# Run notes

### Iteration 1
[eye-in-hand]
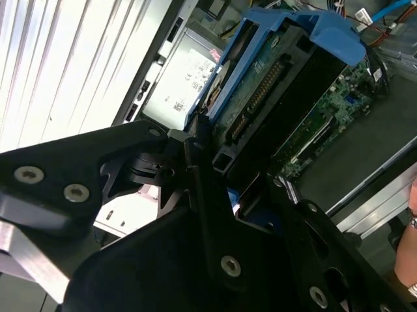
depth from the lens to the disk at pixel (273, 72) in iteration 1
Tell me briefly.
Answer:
Maybe 11.0 cm.
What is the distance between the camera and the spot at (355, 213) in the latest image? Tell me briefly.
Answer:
Depth: 61.5 cm.

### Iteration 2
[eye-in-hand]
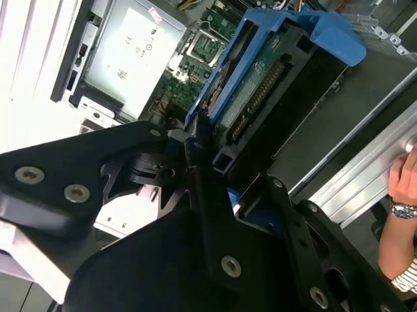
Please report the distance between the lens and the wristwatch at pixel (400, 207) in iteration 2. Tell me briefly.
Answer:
56.1 cm or so.

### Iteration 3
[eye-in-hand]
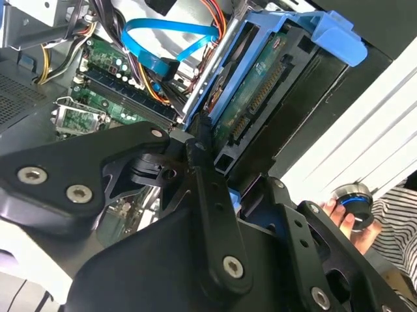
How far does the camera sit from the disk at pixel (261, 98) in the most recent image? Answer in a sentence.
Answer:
The camera is 11.4 cm from the disk at pixel (261, 98) in the most recent image.
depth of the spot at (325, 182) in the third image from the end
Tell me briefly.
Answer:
Roughly 44.5 cm.
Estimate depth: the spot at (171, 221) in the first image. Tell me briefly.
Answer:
7.6 cm.
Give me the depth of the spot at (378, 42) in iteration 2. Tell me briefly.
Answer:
About 32.4 cm.
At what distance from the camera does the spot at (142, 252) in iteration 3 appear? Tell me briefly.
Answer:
Roughly 6.4 cm.
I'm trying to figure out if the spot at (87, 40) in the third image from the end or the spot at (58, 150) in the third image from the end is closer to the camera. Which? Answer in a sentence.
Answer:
It's the spot at (58, 150) in the third image from the end.
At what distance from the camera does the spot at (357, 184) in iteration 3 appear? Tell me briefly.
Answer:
44.1 cm from the camera.
